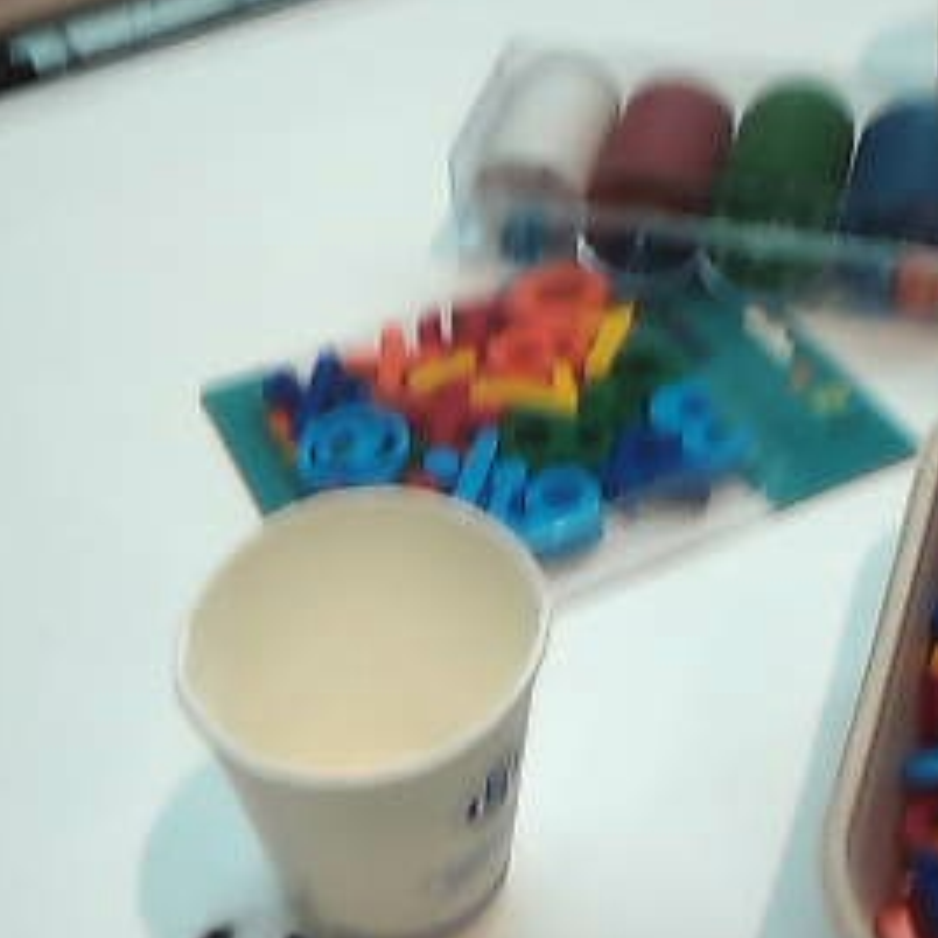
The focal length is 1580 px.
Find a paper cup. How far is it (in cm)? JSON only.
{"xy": [362, 645], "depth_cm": 36.1}
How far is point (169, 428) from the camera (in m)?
0.489
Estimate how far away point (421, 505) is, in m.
0.338
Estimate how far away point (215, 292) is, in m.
0.537
